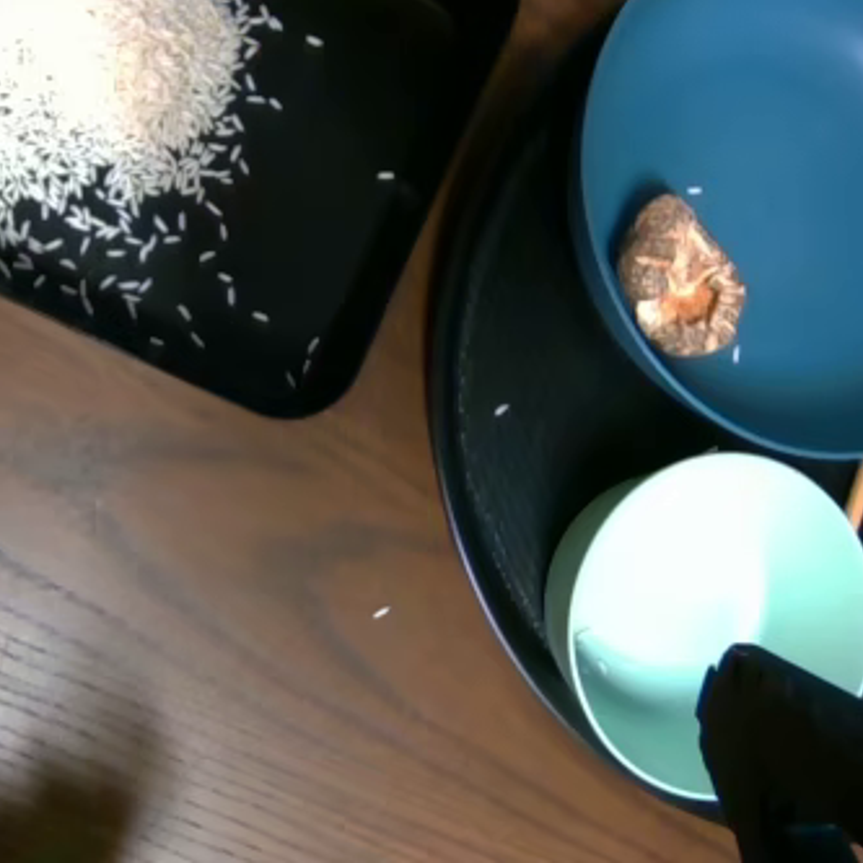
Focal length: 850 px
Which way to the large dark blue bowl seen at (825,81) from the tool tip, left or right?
right

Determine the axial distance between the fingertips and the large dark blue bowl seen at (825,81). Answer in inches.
approx. 11.7 inches

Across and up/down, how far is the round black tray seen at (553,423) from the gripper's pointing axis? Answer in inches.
right by 3.7 inches, then down by 3.2 inches

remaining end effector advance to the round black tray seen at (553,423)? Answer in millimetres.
approx. 220 millimetres

